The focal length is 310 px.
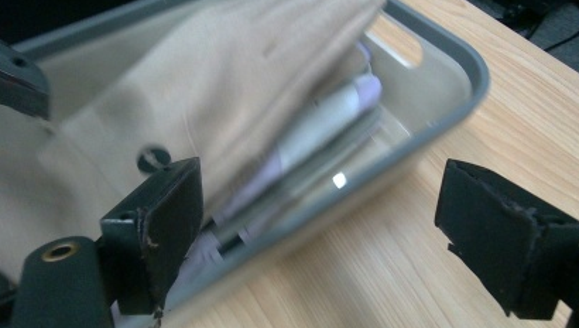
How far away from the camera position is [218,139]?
15.6cm

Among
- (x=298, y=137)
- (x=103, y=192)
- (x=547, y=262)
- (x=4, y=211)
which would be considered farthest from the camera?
(x=298, y=137)

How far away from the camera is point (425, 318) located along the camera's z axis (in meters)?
0.19

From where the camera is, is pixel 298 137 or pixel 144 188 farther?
pixel 298 137

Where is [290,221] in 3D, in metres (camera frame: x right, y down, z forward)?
(0.000, 0.025, 0.135)

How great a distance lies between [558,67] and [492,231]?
0.32 meters

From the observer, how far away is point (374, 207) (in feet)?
0.74

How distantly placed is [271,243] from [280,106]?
0.223 feet

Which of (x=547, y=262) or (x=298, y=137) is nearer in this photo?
(x=547, y=262)

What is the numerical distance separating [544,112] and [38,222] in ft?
1.18

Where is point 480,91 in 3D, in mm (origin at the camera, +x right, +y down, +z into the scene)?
(103, -39, 164)

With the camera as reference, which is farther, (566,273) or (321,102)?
(321,102)

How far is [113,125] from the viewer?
0.513ft

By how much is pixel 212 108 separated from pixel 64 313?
0.12 meters

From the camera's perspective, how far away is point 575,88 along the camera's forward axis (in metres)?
0.28

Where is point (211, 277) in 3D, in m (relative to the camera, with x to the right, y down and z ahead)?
(-0.031, 0.045, 0.121)

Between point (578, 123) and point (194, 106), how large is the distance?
0.31m

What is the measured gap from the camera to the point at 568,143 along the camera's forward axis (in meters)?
0.25

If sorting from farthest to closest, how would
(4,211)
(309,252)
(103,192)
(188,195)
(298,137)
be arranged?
(309,252), (298,137), (103,192), (4,211), (188,195)

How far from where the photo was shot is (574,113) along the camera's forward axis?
265 millimetres

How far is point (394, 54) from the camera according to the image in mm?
225

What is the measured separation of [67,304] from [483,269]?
0.291 feet

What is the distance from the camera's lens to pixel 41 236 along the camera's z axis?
11.9cm
